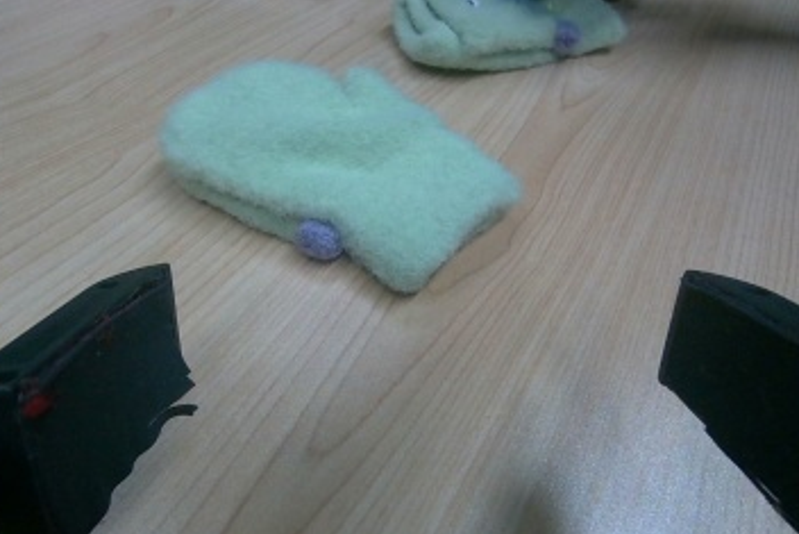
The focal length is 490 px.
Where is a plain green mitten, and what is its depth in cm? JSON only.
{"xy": [337, 171], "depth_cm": 15.8}
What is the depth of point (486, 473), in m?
0.115
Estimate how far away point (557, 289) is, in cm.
15.3
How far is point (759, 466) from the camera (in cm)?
6.9
